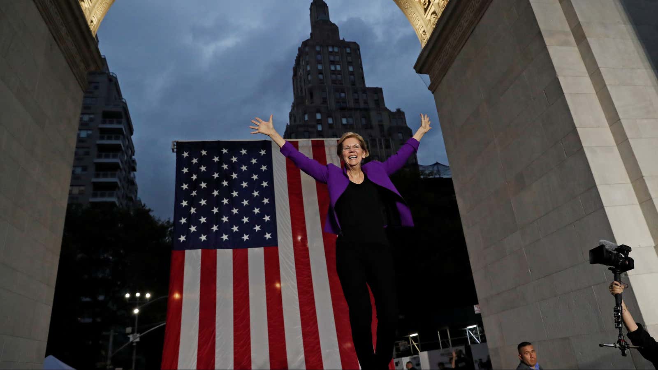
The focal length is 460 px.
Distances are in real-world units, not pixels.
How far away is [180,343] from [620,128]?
9641 mm

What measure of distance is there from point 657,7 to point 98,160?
217 ft

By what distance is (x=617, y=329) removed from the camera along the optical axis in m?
6.16

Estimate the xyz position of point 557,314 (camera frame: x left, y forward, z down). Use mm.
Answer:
(-3687, 7430, 2094)

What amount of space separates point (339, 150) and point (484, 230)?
687 cm

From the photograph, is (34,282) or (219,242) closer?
(34,282)

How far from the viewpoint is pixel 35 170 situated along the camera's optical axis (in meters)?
8.70

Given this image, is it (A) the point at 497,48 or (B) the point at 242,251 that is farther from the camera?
(B) the point at 242,251

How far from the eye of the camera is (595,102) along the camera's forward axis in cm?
720

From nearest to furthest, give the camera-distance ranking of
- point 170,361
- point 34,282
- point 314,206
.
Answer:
1. point 34,282
2. point 170,361
3. point 314,206

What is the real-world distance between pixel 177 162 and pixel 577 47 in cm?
986

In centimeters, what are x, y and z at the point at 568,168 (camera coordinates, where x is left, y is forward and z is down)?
(-369, 708, -26)

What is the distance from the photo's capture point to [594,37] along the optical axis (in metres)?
7.57

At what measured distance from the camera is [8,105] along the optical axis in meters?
7.59

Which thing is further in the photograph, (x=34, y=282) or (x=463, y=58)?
(x=463, y=58)

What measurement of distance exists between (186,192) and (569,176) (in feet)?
30.1

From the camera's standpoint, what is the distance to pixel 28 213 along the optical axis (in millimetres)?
8344

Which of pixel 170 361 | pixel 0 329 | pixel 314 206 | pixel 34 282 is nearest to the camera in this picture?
pixel 0 329

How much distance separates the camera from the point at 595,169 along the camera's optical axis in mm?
6633

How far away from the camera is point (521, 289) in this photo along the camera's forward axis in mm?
8438

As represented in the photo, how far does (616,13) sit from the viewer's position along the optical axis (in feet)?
25.6

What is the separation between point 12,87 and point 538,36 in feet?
29.1

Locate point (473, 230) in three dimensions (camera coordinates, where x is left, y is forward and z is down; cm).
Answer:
(-317, 1011, 101)
